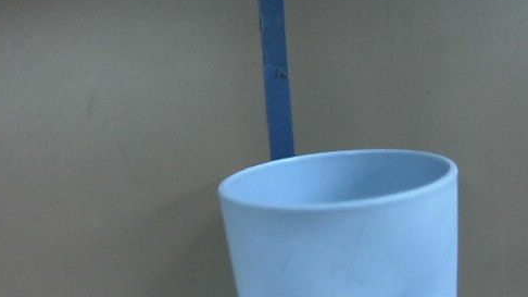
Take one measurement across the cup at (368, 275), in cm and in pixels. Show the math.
Actual size ≈ 7.7 cm
Opposite edges: (235, 275), (455, 275)
Apparent size = 455 − 235 = 220 px
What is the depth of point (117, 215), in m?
0.209
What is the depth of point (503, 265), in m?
0.230
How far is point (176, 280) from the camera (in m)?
0.213
